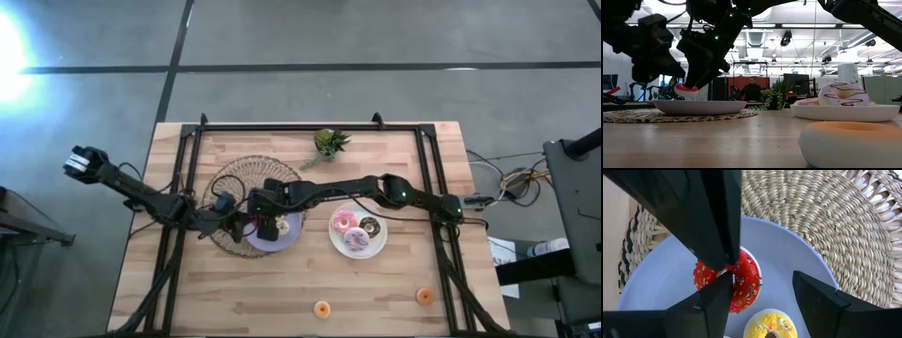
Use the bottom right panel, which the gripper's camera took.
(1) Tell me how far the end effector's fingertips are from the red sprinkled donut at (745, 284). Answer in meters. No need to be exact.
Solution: It measures 0.02 meters.
